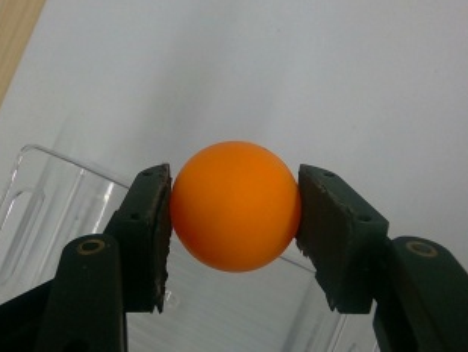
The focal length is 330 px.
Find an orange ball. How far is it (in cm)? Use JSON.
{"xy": [235, 194], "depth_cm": 7.9}
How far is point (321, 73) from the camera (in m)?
0.27
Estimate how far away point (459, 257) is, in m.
0.23
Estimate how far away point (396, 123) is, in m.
0.26
